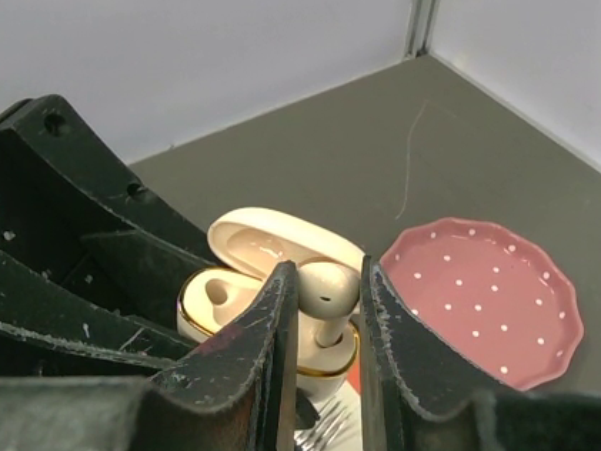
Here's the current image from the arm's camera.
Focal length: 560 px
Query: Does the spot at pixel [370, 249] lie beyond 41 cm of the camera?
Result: Yes
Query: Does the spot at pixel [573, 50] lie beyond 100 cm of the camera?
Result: No
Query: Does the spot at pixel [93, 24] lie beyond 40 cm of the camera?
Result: Yes
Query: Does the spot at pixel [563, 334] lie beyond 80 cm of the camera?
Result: No
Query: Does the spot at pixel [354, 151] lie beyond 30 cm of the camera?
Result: Yes
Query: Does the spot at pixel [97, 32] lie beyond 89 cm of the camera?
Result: No
